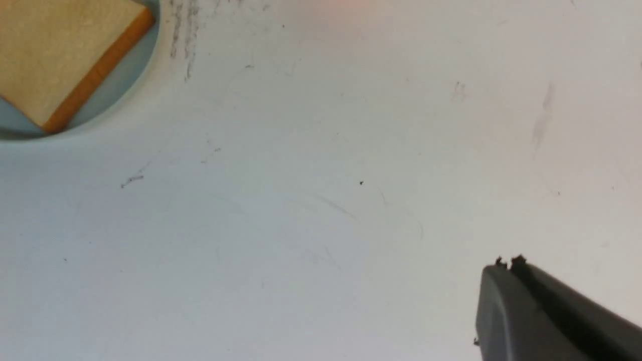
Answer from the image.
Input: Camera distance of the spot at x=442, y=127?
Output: 13.4in
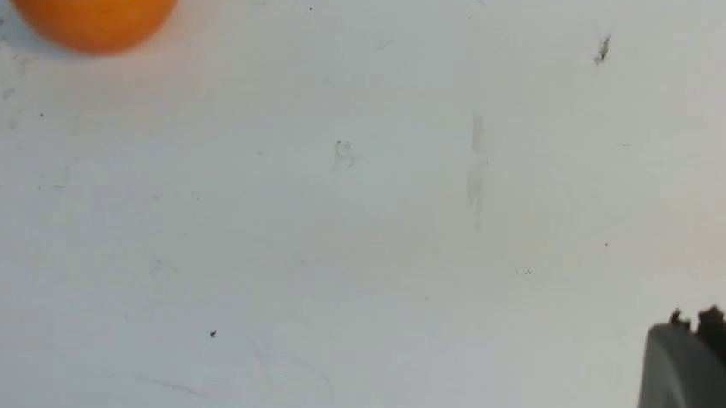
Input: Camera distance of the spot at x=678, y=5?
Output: 17.0in
